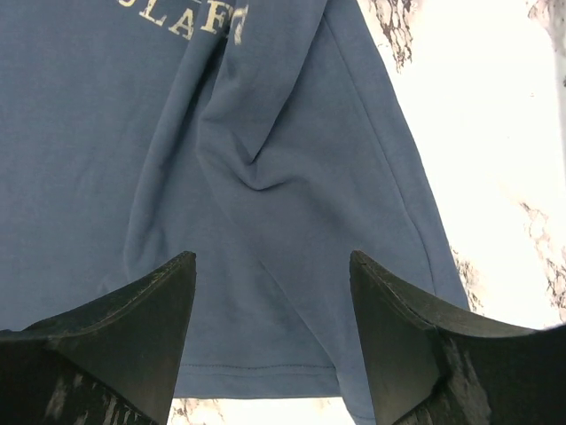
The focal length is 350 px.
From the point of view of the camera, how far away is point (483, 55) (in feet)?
0.677

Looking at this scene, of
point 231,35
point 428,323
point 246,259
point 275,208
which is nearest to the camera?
point 428,323

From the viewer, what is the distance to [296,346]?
231 mm

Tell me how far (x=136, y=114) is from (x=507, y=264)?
255mm

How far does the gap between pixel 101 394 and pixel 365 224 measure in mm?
165

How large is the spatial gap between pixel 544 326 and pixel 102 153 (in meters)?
0.310

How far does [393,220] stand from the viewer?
0.211 m

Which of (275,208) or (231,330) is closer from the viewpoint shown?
(275,208)

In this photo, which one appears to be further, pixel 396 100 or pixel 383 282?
pixel 396 100

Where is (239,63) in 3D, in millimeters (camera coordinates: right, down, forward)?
(-20, -68, 159)

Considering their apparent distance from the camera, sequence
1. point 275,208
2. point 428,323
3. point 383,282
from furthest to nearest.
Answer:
point 275,208
point 383,282
point 428,323

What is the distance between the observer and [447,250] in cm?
21.8

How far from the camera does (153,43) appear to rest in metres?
0.207

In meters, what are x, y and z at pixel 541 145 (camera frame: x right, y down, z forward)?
(0.161, -0.041, 0.213)

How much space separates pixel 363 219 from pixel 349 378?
3.76 inches

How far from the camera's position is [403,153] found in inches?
8.26

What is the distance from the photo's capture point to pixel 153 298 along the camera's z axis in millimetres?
101

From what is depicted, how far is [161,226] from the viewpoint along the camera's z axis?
8.66 inches

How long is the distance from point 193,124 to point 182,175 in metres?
0.032

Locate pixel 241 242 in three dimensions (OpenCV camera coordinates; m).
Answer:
(-0.026, 0.019, 0.220)

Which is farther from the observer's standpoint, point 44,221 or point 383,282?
point 44,221

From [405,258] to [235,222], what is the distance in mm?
107

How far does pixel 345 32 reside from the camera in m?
0.201
